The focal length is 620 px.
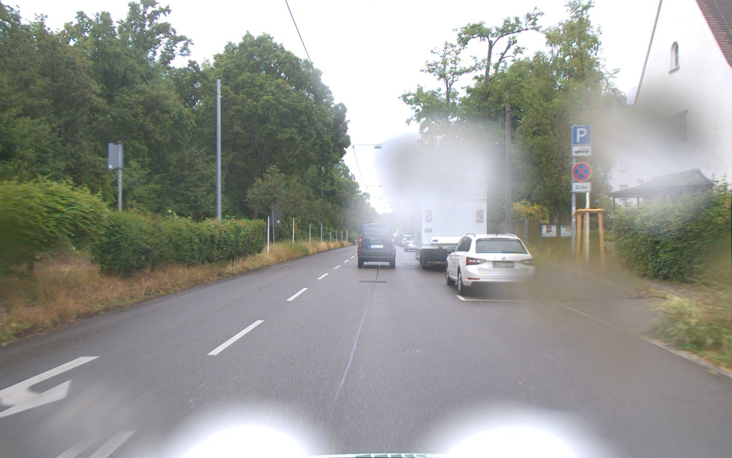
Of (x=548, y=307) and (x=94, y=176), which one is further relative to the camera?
(x=94, y=176)

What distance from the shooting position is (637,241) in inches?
767

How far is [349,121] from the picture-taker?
184ft

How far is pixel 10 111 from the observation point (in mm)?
19962

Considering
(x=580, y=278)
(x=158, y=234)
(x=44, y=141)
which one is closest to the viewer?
(x=580, y=278)

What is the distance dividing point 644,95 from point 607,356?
2947cm

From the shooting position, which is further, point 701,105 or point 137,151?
point 137,151

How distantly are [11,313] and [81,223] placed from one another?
224 centimetres

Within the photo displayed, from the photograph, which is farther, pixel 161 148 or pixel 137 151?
pixel 161 148

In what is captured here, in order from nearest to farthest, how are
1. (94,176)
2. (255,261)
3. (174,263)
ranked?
(174,263) < (255,261) < (94,176)

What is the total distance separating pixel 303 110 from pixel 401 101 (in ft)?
27.1

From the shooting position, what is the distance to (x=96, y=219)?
1191 cm

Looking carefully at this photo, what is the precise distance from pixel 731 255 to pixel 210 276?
14457 millimetres

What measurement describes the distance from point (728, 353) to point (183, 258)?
14834 millimetres

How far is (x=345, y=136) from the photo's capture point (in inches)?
2231

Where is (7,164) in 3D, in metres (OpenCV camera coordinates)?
(-11.20, -1.79, 18.92)

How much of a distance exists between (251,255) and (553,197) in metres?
20.1

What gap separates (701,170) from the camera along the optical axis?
89.4 feet

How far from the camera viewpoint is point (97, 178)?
97.3 ft

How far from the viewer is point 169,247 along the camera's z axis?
1694 centimetres

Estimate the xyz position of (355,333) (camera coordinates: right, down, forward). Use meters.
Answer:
(-0.26, 1.56, 9.31)

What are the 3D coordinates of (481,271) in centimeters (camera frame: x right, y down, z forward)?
(257, 102, 1443)

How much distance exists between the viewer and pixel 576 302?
43.8 ft
